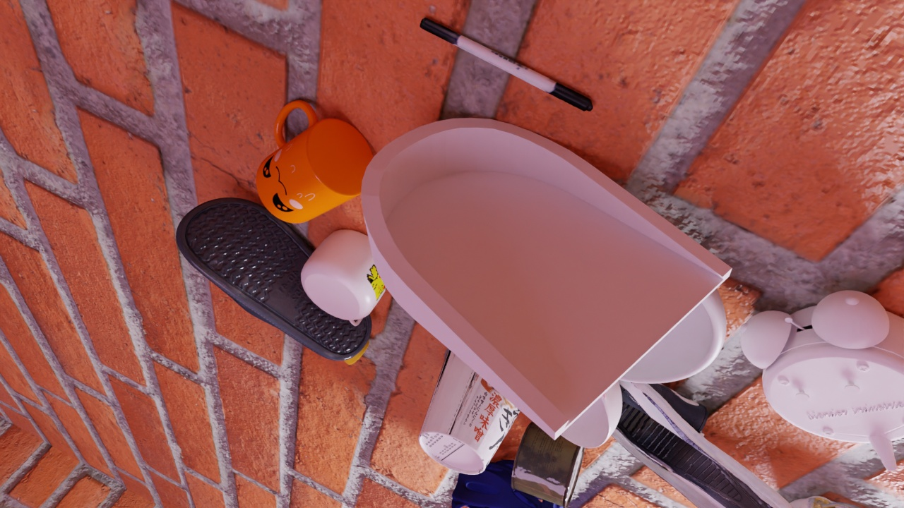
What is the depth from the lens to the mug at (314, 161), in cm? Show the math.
Edge pixels: (331, 118), (293, 224)
Physical size parallel to the image plane ≈ 11.1 cm
Size in pixels = sqrt((331 - 293)^2 + (224 - 118)^2) = 113 px
Focal length ≈ 650 px
Distance = focal length * physical size / size in pixels = 650 * 11.1 / 113 = 63.8 cm
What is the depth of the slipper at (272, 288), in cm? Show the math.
Edge pixels: (192, 209), (362, 352)
Physical size parallel to the image plane ≈ 27.7 cm
Size in pixels = sqrt((362 - 192)^2 + (352 - 209)^2) = 222 px
Distance = focal length * physical size / size in pixels = 650 * 27.7 / 222 = 81.1 cm
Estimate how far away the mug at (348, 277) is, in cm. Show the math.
Edge pixels: (367, 236), (316, 305)
Physical size parallel to the image plane ≈ 10.1 cm
Size in pixels = sqrt((367 - 316)^2 + (305 - 236)^2) = 86 px
Distance = focal length * physical size / size in pixels = 650 * 10.1 / 86 = 76.3 cm
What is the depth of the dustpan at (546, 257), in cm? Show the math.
Edge pixels: (392, 140), (642, 358)
Physical size parallel to the image plane ≈ 25.0 cm
Size in pixels = sqrt((642 - 392)^2 + (358 - 140)^2) = 332 px
Distance = focal length * physical size / size in pixels = 650 * 25.0 / 332 = 48.9 cm
